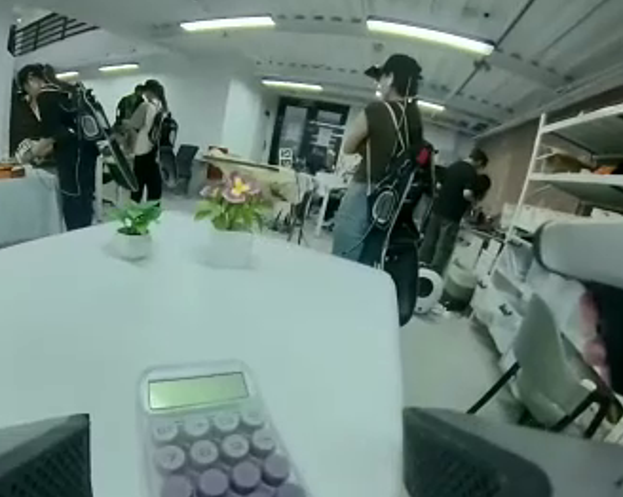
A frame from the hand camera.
Query: From where this photo was taken, how far away is the spot at (339, 40)?
Result: 376 cm
Query: Compare the calculator with the spot at (139, 78): which one is closer to the camera?
Result: The calculator
